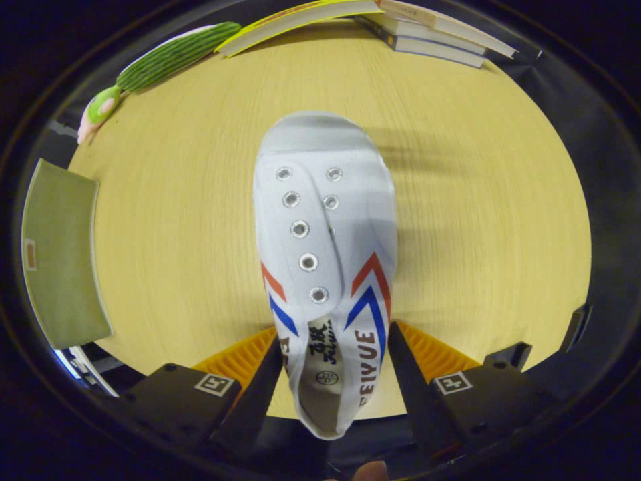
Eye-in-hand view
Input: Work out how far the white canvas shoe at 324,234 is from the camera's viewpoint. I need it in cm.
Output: It's roughly 8.8 cm from the lens.
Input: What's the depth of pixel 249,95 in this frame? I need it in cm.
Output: Estimated at 16.3 cm.
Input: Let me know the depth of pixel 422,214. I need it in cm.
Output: About 13.0 cm.
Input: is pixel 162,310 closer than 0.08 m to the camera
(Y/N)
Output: N
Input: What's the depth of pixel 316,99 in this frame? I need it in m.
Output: About 0.152 m.
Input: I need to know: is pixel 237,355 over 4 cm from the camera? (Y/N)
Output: Y
